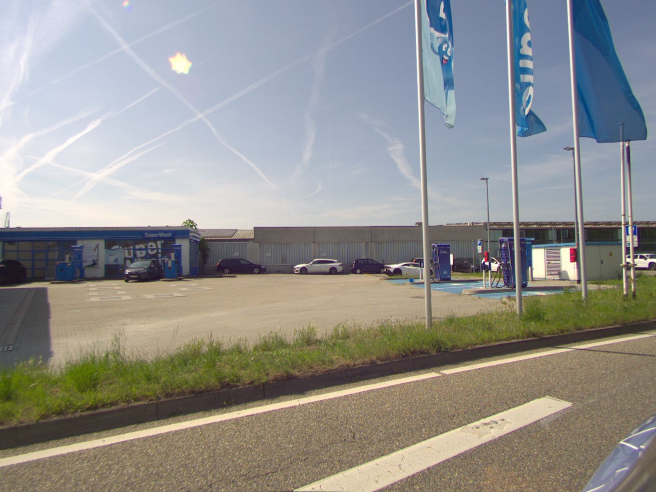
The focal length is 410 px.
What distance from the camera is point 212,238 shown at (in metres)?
40.1

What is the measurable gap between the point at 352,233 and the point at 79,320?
32706mm

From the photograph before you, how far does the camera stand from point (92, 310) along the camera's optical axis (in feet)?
42.3

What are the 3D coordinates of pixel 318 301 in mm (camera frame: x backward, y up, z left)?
(-15485, -2022, 365)

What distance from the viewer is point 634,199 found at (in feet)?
37.3

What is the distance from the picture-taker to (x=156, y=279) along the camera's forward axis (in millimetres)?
29534

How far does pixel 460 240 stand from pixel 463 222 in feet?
27.2

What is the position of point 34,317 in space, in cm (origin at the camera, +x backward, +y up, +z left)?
(-1138, -201, 852)

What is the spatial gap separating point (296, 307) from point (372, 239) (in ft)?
97.6

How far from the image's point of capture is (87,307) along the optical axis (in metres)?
13.8

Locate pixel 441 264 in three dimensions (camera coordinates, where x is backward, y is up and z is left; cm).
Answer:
(-2531, -110, -690)

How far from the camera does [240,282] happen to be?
26.3 metres

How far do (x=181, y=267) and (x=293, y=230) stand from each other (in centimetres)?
1372

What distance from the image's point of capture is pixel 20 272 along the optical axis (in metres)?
27.7

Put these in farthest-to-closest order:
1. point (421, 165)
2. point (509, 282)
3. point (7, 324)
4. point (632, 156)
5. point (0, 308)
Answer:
point (509, 282) > point (0, 308) > point (632, 156) > point (7, 324) > point (421, 165)

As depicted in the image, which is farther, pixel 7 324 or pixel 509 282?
pixel 509 282

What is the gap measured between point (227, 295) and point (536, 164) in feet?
42.1

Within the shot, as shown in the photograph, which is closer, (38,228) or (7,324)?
(7,324)

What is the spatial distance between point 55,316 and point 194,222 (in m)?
28.8

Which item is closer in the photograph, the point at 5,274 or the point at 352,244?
the point at 5,274

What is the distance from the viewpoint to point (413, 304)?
46.9ft

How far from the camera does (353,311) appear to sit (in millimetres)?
12144

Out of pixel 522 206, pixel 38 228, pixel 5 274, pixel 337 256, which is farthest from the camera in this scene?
pixel 337 256
